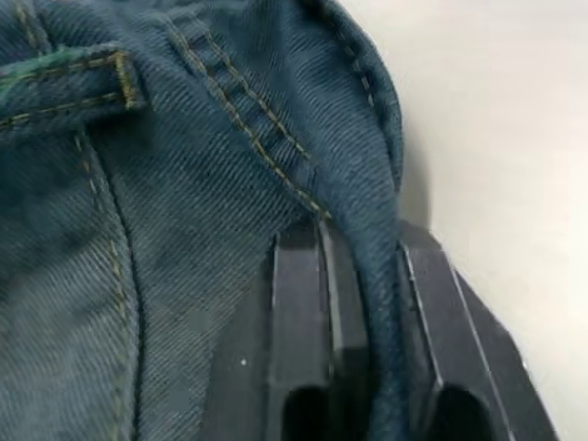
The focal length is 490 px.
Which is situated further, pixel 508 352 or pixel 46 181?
pixel 46 181

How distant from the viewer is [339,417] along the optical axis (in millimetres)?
60

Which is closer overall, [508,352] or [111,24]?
[508,352]

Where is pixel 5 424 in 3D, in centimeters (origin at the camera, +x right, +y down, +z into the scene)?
(-5.3, 3.7, 9.4)

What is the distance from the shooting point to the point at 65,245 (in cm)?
10.6

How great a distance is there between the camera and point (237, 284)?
3.90 inches

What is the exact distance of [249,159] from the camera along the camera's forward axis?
0.105 meters

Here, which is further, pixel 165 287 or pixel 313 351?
pixel 165 287

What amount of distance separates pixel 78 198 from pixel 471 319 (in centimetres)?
8.3

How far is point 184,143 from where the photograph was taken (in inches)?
4.29

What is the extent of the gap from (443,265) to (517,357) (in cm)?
1.6

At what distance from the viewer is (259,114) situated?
10.7cm

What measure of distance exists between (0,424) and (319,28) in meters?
0.098

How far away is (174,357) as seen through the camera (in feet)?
0.300

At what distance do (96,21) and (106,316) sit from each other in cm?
6.2

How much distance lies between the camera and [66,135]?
104 mm

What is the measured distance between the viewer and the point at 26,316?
105 millimetres

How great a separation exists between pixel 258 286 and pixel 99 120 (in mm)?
59

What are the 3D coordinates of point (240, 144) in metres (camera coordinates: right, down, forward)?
(-0.011, -0.016, 0.107)

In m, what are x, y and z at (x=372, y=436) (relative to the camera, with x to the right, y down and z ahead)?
(0.011, 0.030, 0.067)

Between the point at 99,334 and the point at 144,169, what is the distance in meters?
0.035
